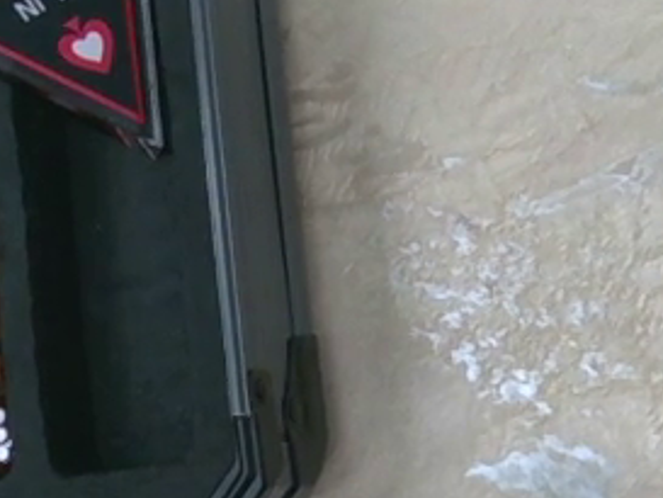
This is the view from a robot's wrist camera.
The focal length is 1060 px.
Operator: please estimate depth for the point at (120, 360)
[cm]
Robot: Approximately 27.0 centimeters
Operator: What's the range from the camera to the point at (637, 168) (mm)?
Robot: Approximately 261 millimeters
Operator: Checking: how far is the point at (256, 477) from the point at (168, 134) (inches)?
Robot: Approximately 3.6 inches
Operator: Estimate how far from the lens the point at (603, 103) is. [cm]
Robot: Approximately 26.6 centimeters
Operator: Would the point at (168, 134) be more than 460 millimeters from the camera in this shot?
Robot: No
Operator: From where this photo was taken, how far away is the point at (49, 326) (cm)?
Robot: Approximately 25.9 centimeters
